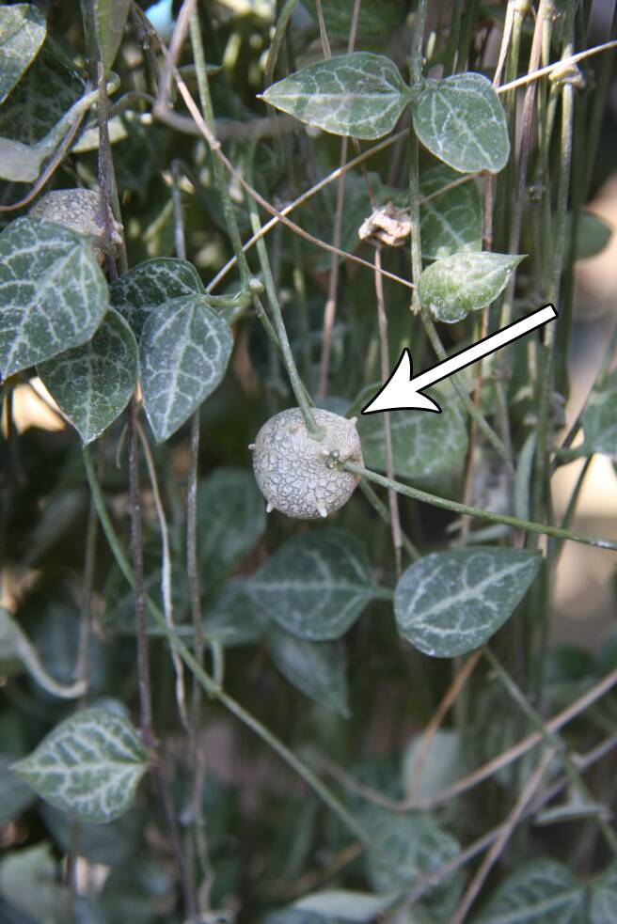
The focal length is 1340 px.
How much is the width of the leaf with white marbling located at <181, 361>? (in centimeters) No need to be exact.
about 1 cm
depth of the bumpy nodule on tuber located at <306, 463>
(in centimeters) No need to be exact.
about 16 cm
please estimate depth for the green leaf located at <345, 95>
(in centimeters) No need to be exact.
about 17 cm
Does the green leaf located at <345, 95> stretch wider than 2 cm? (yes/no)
no
